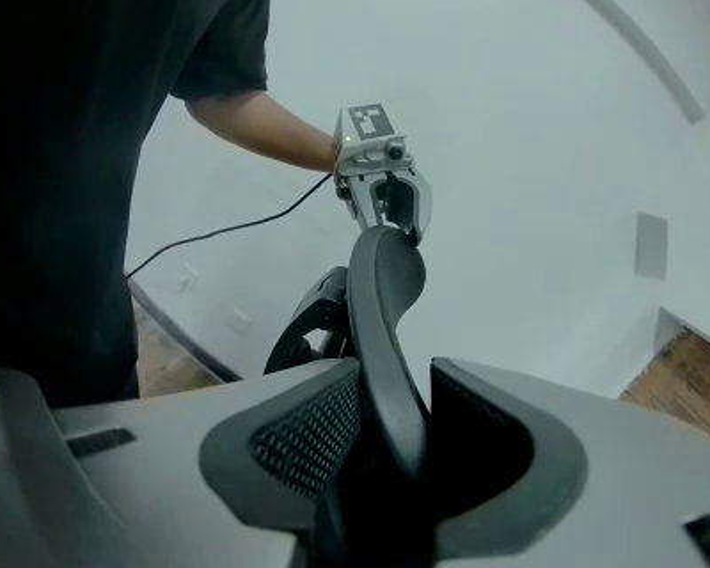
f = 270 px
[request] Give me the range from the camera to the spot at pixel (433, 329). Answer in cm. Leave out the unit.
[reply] 92
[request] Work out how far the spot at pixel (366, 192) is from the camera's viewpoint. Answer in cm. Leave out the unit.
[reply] 33
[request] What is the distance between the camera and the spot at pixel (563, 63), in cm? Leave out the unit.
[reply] 50
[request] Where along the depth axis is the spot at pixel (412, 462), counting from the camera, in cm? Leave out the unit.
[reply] 9
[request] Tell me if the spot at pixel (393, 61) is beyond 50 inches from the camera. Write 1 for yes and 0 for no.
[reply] 0
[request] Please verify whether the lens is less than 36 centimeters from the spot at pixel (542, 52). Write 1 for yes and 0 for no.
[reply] 0
